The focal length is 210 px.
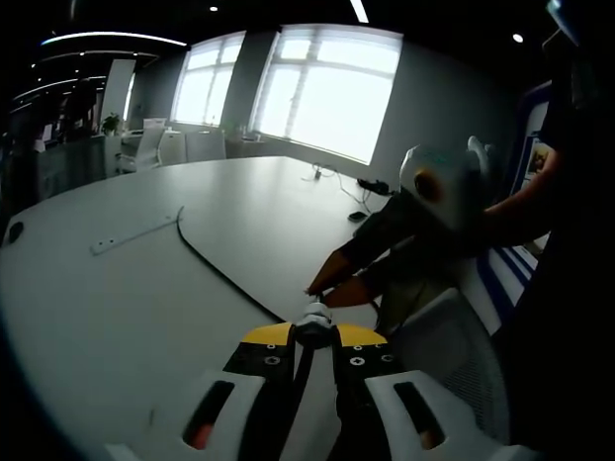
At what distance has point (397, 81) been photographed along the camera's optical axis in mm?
1709

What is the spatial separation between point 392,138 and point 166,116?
464.2 centimetres

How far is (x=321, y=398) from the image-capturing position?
223 mm

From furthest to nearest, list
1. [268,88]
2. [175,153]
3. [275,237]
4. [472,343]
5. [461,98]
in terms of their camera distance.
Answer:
[175,153], [268,88], [461,98], [275,237], [472,343]

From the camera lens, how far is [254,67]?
94.16 inches

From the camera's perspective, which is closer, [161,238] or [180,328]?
[180,328]

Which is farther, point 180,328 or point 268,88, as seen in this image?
point 268,88

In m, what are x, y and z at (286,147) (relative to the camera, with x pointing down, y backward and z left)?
(-1.073, -2.567, 0.281)

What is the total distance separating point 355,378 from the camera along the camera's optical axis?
6.0cm

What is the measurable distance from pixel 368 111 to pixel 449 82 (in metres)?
1.065

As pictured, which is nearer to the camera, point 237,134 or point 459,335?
point 459,335

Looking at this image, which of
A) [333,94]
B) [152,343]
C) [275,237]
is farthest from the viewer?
[333,94]

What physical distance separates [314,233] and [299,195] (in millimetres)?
385

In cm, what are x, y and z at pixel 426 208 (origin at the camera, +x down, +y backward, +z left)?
(-1.9, -15.5, -10.0)

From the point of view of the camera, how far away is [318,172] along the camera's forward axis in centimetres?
160.0

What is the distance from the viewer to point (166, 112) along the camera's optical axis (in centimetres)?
338.7

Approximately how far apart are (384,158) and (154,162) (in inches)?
112.74

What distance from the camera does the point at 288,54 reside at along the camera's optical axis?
220.5 centimetres

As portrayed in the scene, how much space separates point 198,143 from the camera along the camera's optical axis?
5.159ft

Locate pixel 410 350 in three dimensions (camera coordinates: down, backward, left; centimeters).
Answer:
(20.2, -27.7, -17.1)

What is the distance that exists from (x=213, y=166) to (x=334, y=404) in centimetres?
127.3

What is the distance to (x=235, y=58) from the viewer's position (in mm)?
2499

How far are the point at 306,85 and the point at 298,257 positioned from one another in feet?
8.596
